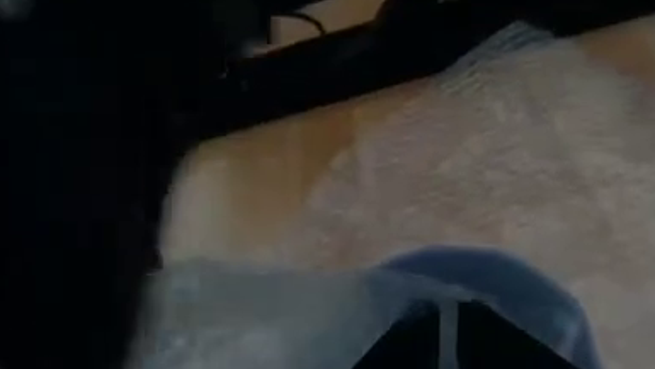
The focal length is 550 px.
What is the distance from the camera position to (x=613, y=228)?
10.89 inches

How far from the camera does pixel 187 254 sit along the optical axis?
1.203 ft

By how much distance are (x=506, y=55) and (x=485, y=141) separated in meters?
0.099

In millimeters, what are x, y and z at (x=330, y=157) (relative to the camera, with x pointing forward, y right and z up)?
(393, 3, 19)

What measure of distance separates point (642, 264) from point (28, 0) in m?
0.270

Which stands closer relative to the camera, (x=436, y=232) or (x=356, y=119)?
(x=436, y=232)

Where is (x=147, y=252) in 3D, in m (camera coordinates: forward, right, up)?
(0.100, -0.031, -0.012)

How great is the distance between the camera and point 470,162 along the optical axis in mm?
348

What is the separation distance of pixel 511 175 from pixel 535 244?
0.056 metres

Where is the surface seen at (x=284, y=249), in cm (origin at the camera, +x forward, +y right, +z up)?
(34.3, -2.6, -4.0)

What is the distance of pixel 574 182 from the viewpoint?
0.308 m

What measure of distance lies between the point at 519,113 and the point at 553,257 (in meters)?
0.126

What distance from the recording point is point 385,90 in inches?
17.01

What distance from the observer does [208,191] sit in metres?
0.408

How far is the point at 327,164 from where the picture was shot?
38.8 centimetres

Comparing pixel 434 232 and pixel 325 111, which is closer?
pixel 434 232

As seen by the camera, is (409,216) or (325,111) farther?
(325,111)

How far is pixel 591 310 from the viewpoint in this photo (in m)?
0.247

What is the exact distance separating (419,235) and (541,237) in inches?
2.73

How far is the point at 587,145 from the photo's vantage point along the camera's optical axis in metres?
0.326

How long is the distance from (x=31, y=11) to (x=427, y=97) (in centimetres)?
34.6
